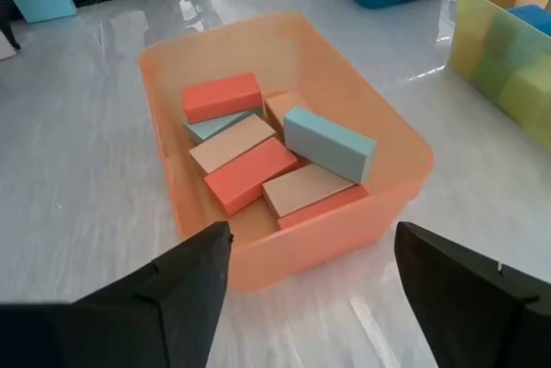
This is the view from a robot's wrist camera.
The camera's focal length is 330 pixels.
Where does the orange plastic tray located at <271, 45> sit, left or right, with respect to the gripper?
left
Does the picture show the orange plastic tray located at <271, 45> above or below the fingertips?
above
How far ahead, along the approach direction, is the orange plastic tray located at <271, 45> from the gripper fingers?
0.194 meters
